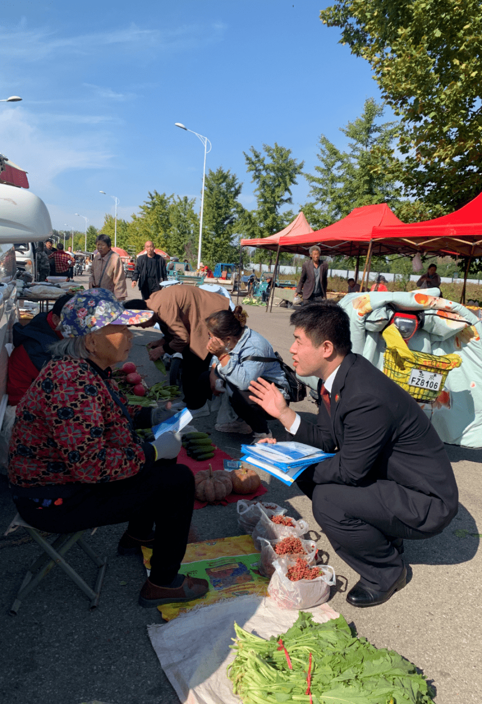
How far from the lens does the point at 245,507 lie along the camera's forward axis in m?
3.43

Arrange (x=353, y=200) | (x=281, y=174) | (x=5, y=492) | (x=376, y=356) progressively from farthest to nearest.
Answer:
(x=281, y=174), (x=353, y=200), (x=376, y=356), (x=5, y=492)

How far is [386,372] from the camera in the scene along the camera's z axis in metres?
4.53

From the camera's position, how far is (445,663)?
2.35 metres

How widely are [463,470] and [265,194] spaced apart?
1305 inches

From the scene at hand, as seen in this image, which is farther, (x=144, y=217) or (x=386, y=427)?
(x=144, y=217)

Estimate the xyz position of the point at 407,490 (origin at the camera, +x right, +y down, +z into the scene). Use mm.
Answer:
(943, 782, 2707)

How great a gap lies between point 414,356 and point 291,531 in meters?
2.09

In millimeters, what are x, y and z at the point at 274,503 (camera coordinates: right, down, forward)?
(258, 1166, 3672)

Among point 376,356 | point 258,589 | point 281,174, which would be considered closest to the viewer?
point 258,589

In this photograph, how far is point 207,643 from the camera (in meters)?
2.31

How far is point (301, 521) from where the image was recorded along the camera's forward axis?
3.21 metres

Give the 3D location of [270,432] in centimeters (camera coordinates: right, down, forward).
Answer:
(31, 85, 501)

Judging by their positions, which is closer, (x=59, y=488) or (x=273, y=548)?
(x=59, y=488)

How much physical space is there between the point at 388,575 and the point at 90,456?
185cm

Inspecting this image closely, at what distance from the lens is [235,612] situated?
254cm

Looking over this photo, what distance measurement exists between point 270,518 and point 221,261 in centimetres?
3802

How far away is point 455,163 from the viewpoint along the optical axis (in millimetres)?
13242

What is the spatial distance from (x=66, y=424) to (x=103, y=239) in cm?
719

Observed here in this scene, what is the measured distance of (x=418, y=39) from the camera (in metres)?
12.4

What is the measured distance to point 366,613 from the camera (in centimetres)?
269

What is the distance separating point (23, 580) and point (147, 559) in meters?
0.70
